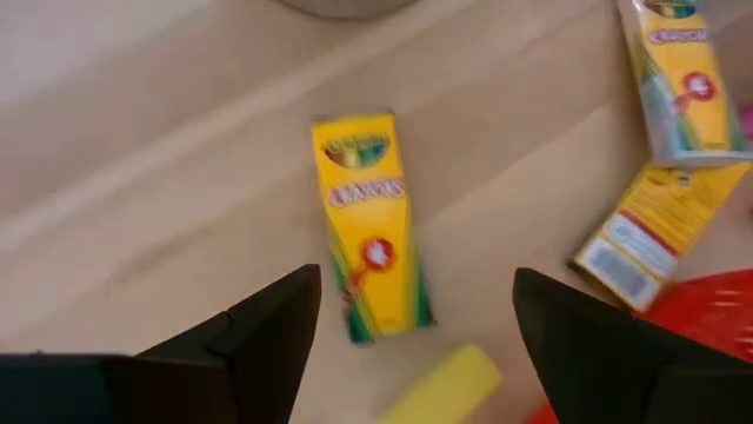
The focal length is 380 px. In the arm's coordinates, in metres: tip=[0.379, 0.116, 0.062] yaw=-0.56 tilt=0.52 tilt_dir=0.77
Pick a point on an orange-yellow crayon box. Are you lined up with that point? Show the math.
Orange-yellow crayon box: pixel (371, 240)
Spot straight below the gripper: (385, 280)
Offset right in the picture: about -0.007 m
Offset up in the picture: about 0.017 m
Picture right, in the arm's axes = (cos(yaw), sin(yaw)) = (cos(-0.56), sin(-0.56)) = (0.847, -0.531)
Picture up, in the arm's axes = (-sin(yaw), cos(yaw)) = (0.531, 0.847)
Move = offset right * picture right + offset up * picture up = -0.007 * (0.847, -0.531) + 0.017 * (0.531, 0.847) = (0.003, 0.018) m
Target = tip + move = (0.379, 0.116) + (0.003, 0.018) = (0.382, 0.134) m
Length of the move = sqrt(0.003^2 + 0.018^2) = 0.018 m
Lined up (within 0.02 m)? 0.018 < 0.02, so yes
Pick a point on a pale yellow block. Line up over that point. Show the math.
Pale yellow block: pixel (441, 383)
Spot straight below the gripper: (385, 280)
Offset right in the picture: about 0.026 m
Offset up in the picture: about -0.046 m
Picture right, in the arm's axes = (cos(yaw), sin(yaw)) = (cos(-0.56), sin(-0.56)) = (0.847, -0.531)
Picture up, in the arm's axes = (-sin(yaw), cos(yaw)) = (0.531, 0.847)
Move = offset right * picture right + offset up * picture up = 0.026 * (0.847, -0.531) + (-0.046) * (0.531, 0.847) = (-0.002, -0.053) m
Target = tip + move = (0.379, 0.116) + (-0.002, -0.053) = (0.377, 0.063) m
Length of the move = sqrt((-0.002)^2 + (-0.053)^2) = 0.053 m
Lined up to begin with (within 0.02 m)? 0.053 >= 0.02, so no
